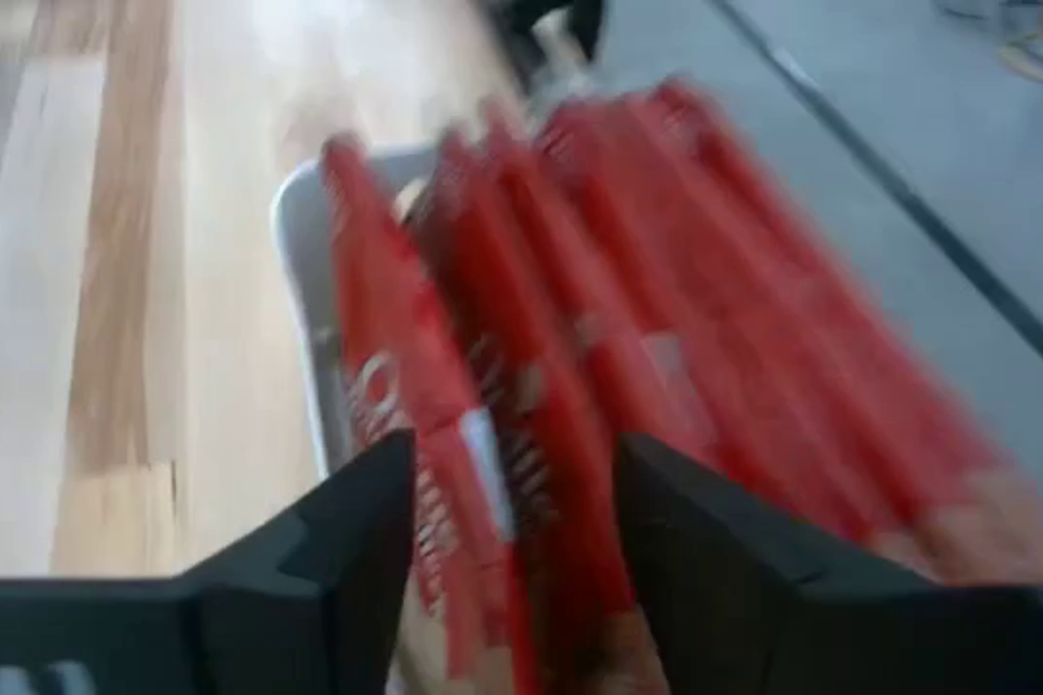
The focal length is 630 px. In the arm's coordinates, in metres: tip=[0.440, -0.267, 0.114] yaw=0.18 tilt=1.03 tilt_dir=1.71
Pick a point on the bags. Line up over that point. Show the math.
Bags: pixel (470, 464)
Spot straight below the gripper: (469, 627)
Offset right in the picture: about -0.009 m
Offset up in the picture: about -0.004 m
Picture right, in the arm's axes = (cos(yaw), sin(yaw)) = (cos(0.18), sin(0.18)) = (0.984, 0.179)
Picture up, in the arm's axes = (-sin(yaw), cos(yaw)) = (-0.179, 0.984)
Move = offset right * picture right + offset up * picture up = -0.009 * (0.984, 0.179) + (-0.004) * (-0.179, 0.984) = (-0.008, -0.006) m
Goal = tip + move = (0.440, -0.267) + (-0.008, -0.006) = (0.432, -0.273) m
Distance to move = sqrt((-0.008)^2 + (-0.006)^2) = 0.010 m
Lined up to begin with (within 0.02 m)? 0.010 < 0.02, so yes
